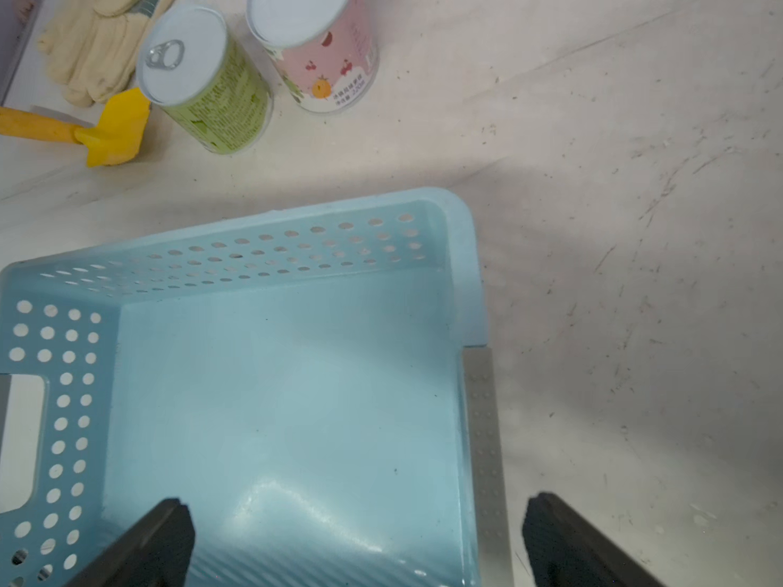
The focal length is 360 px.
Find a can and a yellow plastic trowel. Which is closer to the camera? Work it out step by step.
Can: pixel (316, 38), depth ≈ 21.6 cm
Yellow plastic trowel: pixel (110, 140), depth ≈ 33.9 cm
Depths: 21.6 < 33.9
Answer: can
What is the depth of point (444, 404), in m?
0.217
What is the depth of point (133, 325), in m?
0.300
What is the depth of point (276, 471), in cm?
24.3
